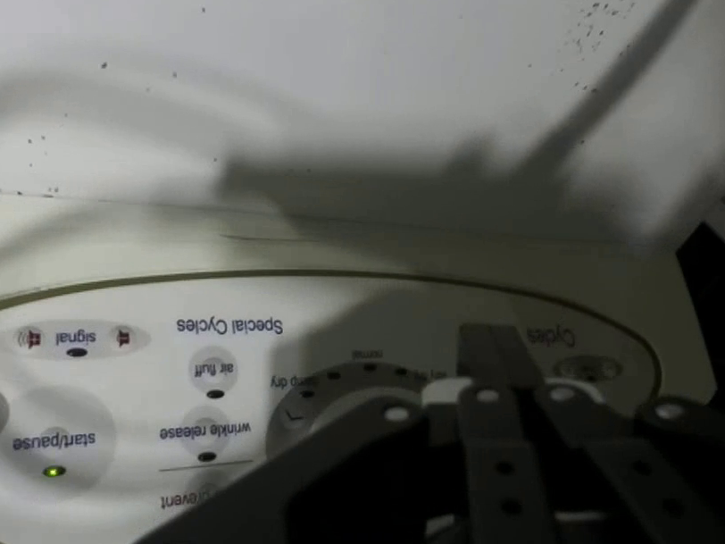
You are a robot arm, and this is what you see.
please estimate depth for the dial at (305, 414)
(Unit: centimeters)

25.5

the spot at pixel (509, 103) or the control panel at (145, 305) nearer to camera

control panel at (145, 305)

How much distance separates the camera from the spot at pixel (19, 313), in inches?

8.8

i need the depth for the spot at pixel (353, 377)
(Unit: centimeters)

27.0

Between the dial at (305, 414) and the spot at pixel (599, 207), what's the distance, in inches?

7.8

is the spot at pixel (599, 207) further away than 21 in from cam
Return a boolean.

False

